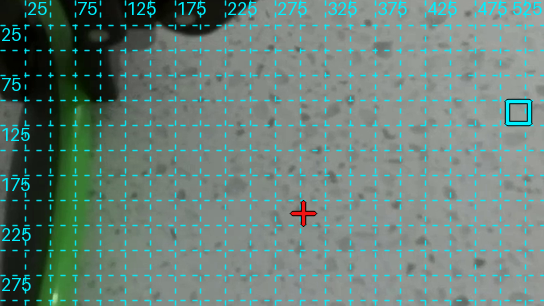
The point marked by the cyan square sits 5.8 in from the camera.
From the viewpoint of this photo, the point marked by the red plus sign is 5.9 in away.
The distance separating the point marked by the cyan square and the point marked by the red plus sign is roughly 2.1 in.
